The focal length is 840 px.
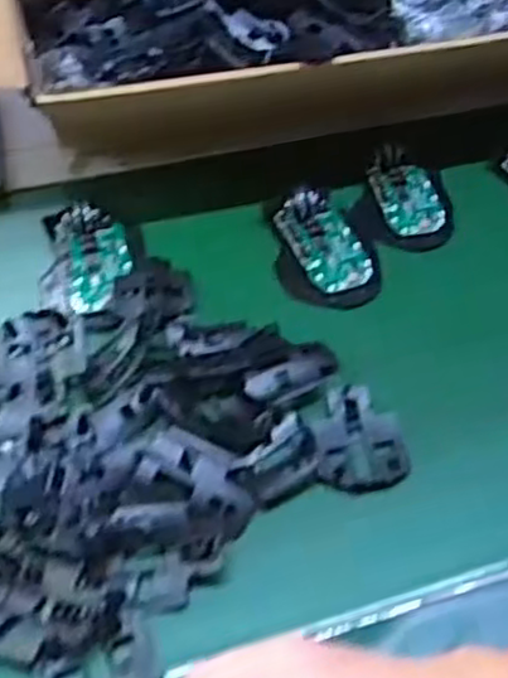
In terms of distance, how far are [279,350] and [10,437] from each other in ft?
0.537

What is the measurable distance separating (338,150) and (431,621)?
0.657 metres

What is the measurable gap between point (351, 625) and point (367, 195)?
13.01 inches

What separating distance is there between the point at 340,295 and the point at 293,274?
0.040 meters

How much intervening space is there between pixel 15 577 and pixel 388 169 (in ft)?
1.306

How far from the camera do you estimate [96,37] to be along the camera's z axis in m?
0.575

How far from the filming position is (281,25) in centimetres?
61.2

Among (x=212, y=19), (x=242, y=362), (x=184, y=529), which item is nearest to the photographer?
(x=184, y=529)

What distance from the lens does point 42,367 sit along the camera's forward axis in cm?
54.7

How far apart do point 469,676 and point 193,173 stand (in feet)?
2.519

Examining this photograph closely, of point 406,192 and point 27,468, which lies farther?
point 406,192

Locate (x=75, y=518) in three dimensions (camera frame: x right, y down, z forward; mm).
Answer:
(-92, 92, 464)

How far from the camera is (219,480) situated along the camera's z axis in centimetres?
47.5

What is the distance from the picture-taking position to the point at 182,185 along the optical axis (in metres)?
1.041

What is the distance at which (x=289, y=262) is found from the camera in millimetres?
603

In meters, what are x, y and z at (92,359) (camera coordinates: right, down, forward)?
(-0.101, 0.012, 0.545)

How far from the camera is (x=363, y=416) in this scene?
515 millimetres

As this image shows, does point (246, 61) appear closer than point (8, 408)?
No

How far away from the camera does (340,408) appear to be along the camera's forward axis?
0.513 metres

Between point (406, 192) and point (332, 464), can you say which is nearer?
point (332, 464)

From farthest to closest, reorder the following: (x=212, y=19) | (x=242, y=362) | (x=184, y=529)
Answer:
(x=212, y=19), (x=242, y=362), (x=184, y=529)

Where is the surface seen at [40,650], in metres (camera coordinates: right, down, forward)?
(-0.100, 0.147, 0.432)

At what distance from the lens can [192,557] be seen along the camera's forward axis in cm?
45.5
